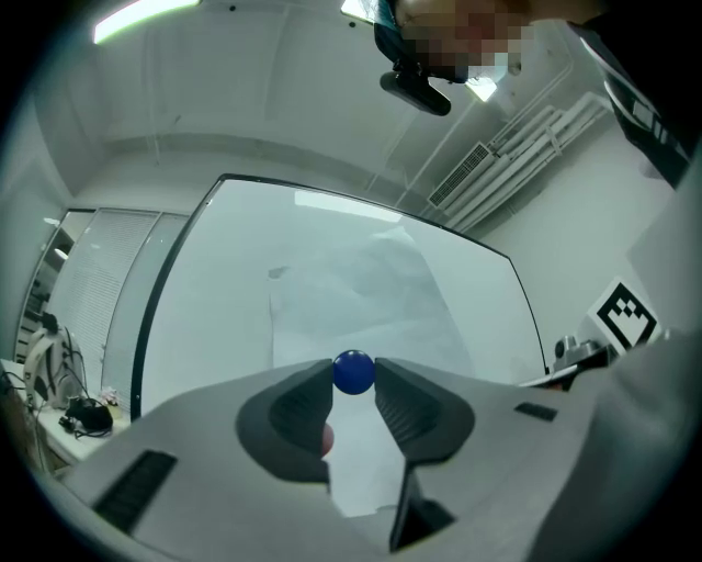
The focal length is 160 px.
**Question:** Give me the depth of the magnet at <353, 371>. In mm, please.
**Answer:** 110 millimeters

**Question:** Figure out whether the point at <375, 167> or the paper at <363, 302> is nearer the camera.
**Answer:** the paper at <363, 302>

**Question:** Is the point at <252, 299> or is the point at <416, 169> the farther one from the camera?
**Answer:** the point at <416, 169>

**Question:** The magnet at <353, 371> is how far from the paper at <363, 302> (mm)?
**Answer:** 156 millimeters

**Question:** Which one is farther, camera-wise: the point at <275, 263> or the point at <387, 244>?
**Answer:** the point at <387, 244>

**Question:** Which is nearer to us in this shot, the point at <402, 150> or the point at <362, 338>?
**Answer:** the point at <362, 338>

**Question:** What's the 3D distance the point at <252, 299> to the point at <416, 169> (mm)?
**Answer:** 2302 millimeters

